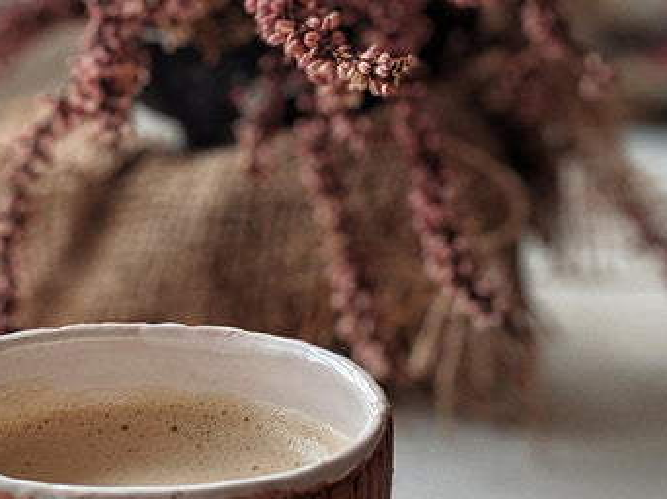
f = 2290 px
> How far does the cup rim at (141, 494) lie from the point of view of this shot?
36.7 centimetres
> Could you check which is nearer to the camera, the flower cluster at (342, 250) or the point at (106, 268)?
The flower cluster at (342, 250)
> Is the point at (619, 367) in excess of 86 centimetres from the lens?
No
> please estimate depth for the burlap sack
63.2 centimetres
